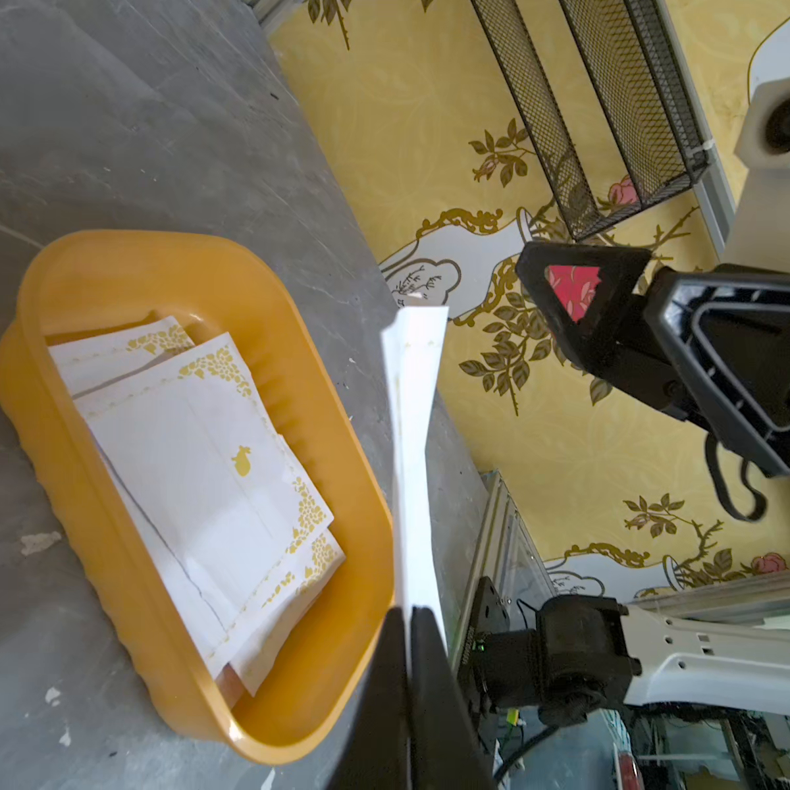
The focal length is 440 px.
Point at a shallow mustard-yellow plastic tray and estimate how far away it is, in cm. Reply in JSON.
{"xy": [105, 278], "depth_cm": 21.2}
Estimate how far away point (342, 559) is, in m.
0.310
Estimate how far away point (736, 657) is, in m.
0.355
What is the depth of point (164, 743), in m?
0.207
